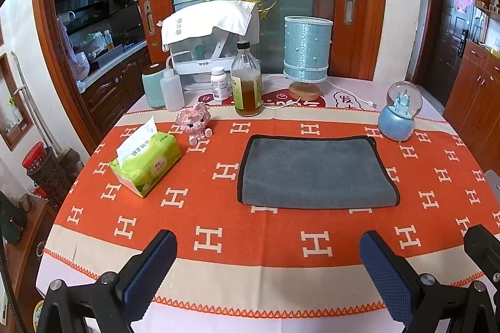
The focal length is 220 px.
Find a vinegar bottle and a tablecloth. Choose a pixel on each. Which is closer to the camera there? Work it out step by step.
Vinegar bottle: at (246, 81), depth ≈ 49.3 cm
Tablecloth: at (267, 249), depth ≈ 32.2 cm
Comparison: 32.2 < 49.3
Closer: tablecloth
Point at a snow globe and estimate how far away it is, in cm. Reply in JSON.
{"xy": [400, 114], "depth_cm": 45.3}
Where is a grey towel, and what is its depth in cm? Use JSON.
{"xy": [317, 172], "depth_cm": 41.6}
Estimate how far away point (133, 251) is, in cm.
31.0
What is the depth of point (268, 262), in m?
0.308
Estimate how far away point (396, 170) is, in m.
0.428
